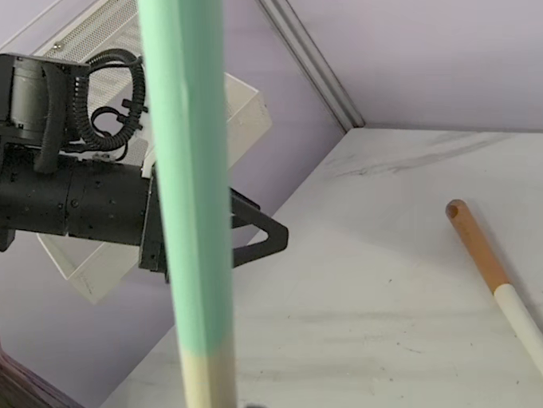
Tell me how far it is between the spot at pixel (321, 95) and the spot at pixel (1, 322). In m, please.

0.591m

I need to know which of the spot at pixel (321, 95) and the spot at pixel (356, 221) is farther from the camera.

The spot at pixel (321, 95)

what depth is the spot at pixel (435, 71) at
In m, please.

0.705m

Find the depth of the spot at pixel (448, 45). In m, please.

0.653m

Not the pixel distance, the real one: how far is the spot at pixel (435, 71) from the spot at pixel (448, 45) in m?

0.055m

